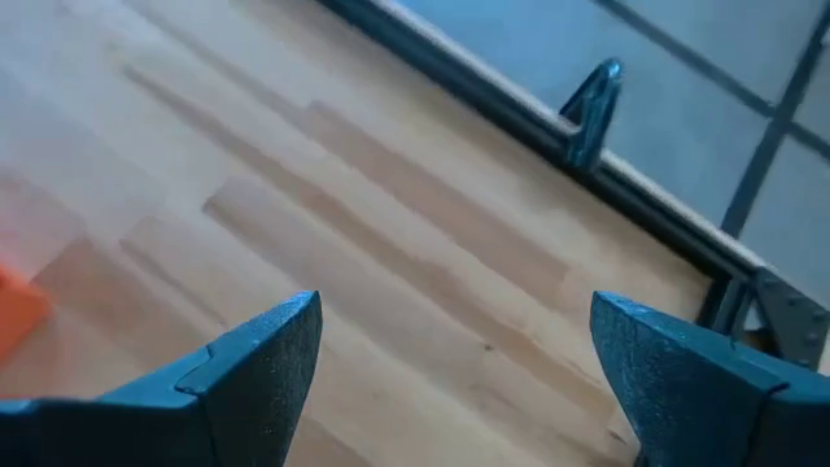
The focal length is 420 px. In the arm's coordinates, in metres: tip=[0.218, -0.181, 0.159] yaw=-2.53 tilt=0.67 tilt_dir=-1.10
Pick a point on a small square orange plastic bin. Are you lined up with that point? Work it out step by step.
Small square orange plastic bin: pixel (23, 302)
Where the gripper would land if it went straight down: (407, 344)
Error right in the image: about -0.204 m
Error up in the image: about 0.017 m
Image right, in the arm's axes = (cos(yaw), sin(yaw)) = (cos(-2.53), sin(-2.53)) = (-0.819, -0.574)
Image up, in the arm's axes = (-sin(yaw), cos(yaw)) = (0.574, -0.819)
Move = error right * image right + error up * image up = -0.204 * (-0.819, -0.574) + 0.017 * (0.574, -0.819) = (0.177, 0.103) m
New position = tip + move = (0.218, -0.181) + (0.177, 0.103) = (0.395, -0.078) m
Length of the move = sqrt(0.177^2 + 0.103^2) = 0.205 m
Lined up (within 0.02 m)? 0.205 >= 0.02, so no
